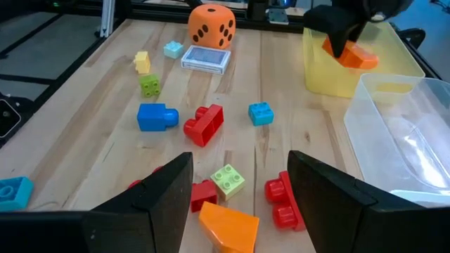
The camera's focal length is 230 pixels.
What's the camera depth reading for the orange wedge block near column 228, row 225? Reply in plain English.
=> I'd estimate 23.4cm.
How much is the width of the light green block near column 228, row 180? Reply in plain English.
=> Close to 3.1cm.
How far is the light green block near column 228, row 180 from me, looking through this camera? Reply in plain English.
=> Somewhere near 28.4cm.
